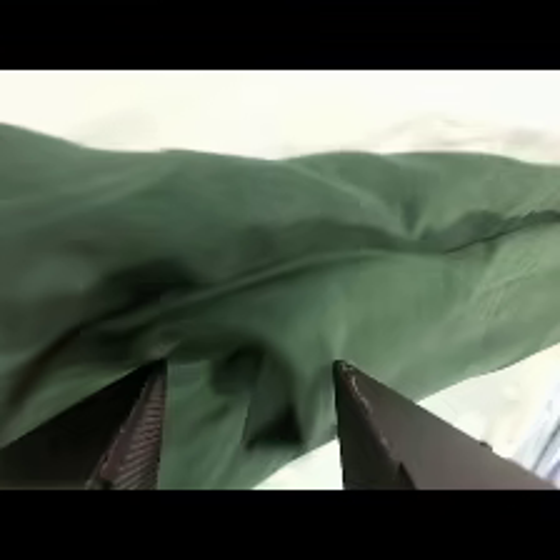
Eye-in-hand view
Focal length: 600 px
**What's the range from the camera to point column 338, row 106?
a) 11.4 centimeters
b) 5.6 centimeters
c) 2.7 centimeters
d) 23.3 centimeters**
d)

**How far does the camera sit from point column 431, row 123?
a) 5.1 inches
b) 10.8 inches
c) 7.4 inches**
b)

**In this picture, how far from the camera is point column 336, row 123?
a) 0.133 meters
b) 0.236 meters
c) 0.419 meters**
b)

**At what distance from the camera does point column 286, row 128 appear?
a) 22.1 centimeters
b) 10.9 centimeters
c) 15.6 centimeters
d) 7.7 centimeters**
a)

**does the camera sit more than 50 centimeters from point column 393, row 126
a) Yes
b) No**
b)

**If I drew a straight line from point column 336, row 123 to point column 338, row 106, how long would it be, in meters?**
0.007 meters.

